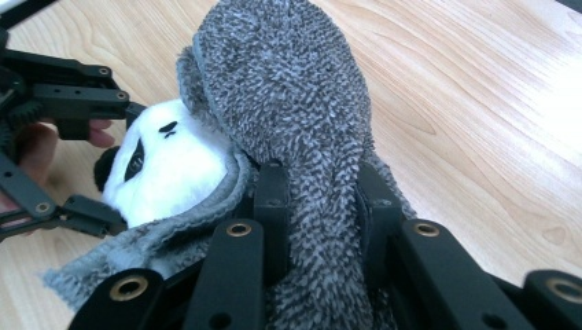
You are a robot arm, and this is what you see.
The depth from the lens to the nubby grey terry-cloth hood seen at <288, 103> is 0.10 m.
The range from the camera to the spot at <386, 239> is 0.08 m.
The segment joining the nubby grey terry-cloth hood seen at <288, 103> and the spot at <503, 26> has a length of 0.28 m.
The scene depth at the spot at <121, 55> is 0.31 m.
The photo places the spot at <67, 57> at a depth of 0.31 m.
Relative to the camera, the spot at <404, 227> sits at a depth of 0.07 m.
